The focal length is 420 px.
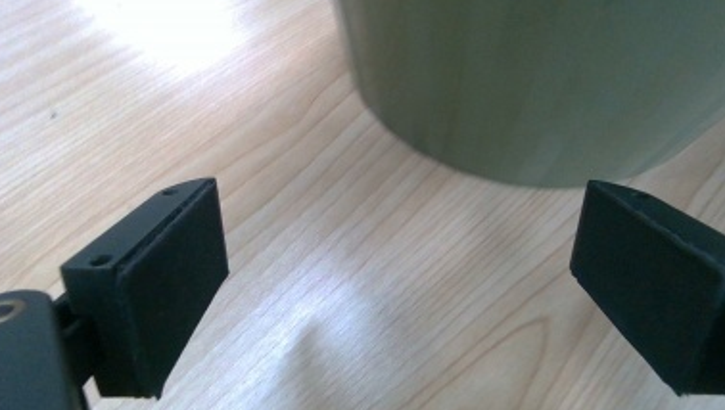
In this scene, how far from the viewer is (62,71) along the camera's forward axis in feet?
0.682

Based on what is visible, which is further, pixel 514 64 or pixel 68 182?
pixel 68 182

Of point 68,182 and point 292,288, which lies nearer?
point 292,288

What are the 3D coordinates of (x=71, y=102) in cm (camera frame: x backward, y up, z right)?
(-19.6, 4.8, -13.4)

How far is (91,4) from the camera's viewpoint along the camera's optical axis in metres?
0.234

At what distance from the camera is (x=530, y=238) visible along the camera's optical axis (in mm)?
143

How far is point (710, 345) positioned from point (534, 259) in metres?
0.077

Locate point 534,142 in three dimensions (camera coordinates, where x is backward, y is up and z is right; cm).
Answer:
(-12.7, 1.9, 5.3)

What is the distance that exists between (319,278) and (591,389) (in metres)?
0.090

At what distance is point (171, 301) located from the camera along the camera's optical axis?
7.7 cm

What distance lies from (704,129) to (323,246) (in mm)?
136

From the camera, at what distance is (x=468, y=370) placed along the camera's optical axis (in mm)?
124

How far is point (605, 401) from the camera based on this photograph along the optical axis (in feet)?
0.382

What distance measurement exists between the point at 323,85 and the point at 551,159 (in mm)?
103

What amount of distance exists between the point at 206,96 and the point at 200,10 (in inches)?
2.54

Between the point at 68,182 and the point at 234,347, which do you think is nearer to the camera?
the point at 234,347

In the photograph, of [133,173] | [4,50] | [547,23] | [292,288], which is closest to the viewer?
[547,23]

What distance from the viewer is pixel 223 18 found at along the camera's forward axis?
21.8 centimetres

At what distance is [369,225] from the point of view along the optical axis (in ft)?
0.496

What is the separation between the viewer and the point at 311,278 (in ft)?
0.469

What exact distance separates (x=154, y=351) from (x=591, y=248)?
0.090 m

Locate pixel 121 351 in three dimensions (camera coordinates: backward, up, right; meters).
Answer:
(-0.067, -0.023, -0.038)

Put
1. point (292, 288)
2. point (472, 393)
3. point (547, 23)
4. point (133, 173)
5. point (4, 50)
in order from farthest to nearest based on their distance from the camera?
1. point (4, 50)
2. point (133, 173)
3. point (292, 288)
4. point (472, 393)
5. point (547, 23)
